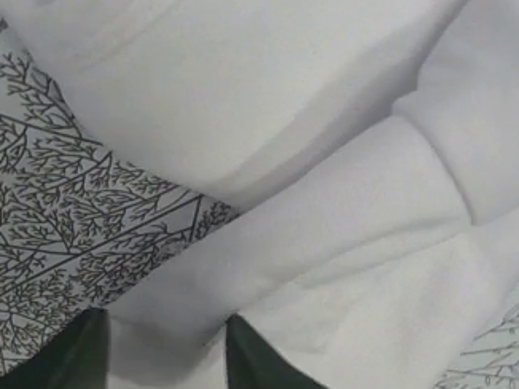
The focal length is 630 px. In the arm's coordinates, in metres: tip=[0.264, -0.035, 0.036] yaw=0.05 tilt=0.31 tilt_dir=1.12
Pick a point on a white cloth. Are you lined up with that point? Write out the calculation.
White cloth: at (373, 268)
Where the gripper would land: (155, 297)
Gap right in the picture ≈ 0.055 m
Gap up in the picture ≈ 0.005 m
Picture right, in the arm's axes = (cos(yaw), sin(yaw)) = (cos(0.05), sin(0.05)) = (0.999, 0.050)
Picture up, in the arm's axes = (-sin(yaw), cos(yaw)) = (-0.050, 0.999)
Move = gap right × picture right + gap up × picture up = 0.055 × (0.999, 0.050) + 0.005 × (-0.050, 0.999) = (0.055, 0.008) m
New position = tip + move = (0.264, -0.035) + (0.055, 0.008) = (0.319, -0.027) m
Distance to move = √(0.055² + 0.008²) = 0.056 m
Lined up (within 0.02 m)? 0.056 ≥ 0.02, so no
